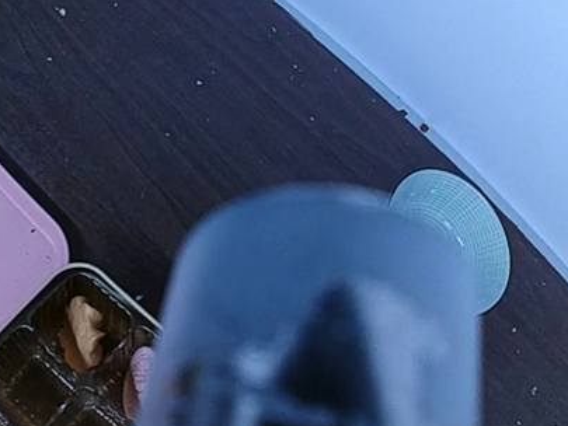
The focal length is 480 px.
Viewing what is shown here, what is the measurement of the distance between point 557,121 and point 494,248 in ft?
0.466

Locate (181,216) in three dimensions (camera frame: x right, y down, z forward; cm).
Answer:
(-6.9, 0.3, 31.7)

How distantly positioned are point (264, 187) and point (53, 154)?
15.3cm

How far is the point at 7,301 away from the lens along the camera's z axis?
248 mm

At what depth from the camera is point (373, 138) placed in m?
0.409

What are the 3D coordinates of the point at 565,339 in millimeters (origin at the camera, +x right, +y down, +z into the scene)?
(274, 126, 398)

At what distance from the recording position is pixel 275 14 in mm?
434

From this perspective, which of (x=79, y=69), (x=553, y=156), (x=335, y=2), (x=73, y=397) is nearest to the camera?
(x=73, y=397)

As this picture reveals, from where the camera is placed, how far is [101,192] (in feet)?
0.992

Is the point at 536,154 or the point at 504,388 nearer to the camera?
the point at 504,388

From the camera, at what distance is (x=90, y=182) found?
302mm

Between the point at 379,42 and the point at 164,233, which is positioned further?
the point at 379,42

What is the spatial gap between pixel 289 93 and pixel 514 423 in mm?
341

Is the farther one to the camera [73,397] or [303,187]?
[303,187]

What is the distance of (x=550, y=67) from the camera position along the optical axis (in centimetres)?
34.5

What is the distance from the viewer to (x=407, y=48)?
42.2 cm

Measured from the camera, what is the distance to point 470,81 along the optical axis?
1.320 ft

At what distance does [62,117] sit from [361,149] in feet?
0.791

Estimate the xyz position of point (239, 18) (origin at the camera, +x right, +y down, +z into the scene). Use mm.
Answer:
(-42, -179, 415)

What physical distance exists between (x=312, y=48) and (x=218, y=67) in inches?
3.99

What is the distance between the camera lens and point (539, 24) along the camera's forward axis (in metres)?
0.328

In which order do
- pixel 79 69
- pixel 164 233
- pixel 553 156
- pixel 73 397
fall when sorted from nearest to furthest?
pixel 73 397, pixel 164 233, pixel 79 69, pixel 553 156

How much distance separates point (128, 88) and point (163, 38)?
0.210 feet
